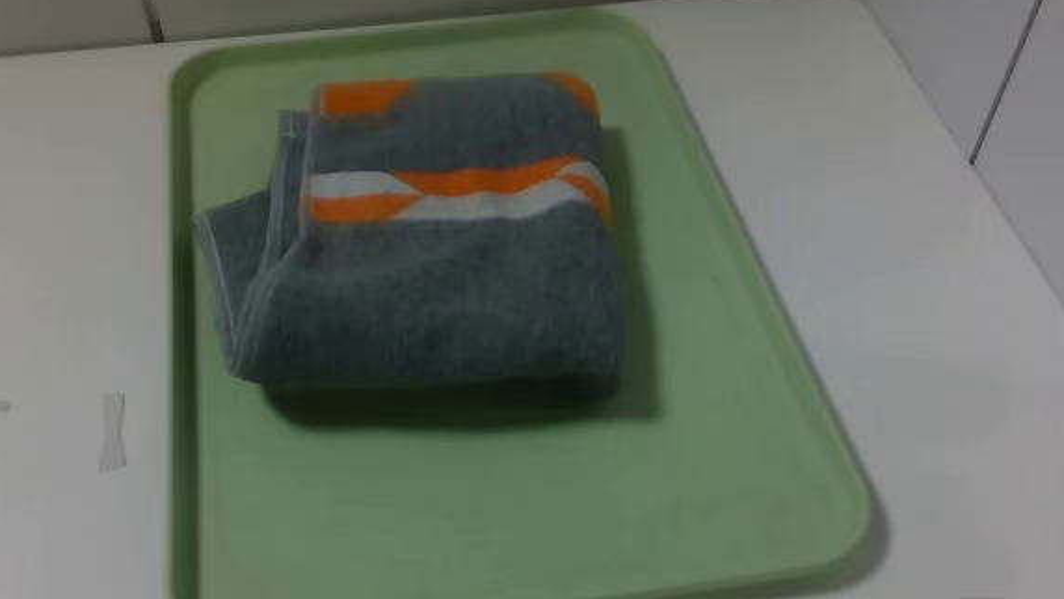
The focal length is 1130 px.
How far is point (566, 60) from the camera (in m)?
0.61
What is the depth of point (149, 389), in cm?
47.5
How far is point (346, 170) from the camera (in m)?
0.50
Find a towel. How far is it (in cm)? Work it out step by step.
Position in the image: (421, 246)
Opposite edges: (198, 232), (607, 232)
Size in the image = 607 − 198 = 409 px
Actual size ≈ 17.8 cm
Depth = focal length × actual size ÷ size in the image = 1130 × 17.8 ÷ 409 = 49.2 cm
